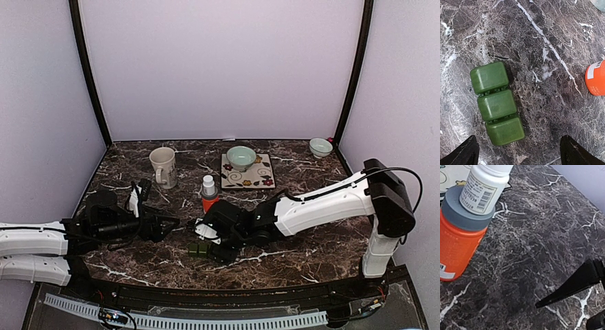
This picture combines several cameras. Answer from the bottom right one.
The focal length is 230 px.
Input: How far is the white bottle at column 485, row 178 from where the picture was taken, in cm?
Output: 17.1
Input: Distance of the spot at column 519, row 327 from the lens, in cm?
Output: 27.3
Input: Is the spot at column 446, row 200 more distant from the camera than 11 centimeters? Yes or no?
Output: Yes
